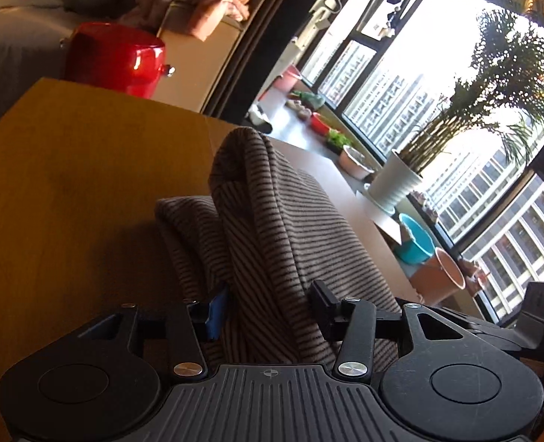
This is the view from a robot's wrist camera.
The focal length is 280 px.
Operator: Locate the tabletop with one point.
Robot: (x=82, y=183)
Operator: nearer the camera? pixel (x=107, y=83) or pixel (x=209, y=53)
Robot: pixel (x=107, y=83)
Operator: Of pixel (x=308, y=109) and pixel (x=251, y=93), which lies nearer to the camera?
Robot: pixel (x=251, y=93)
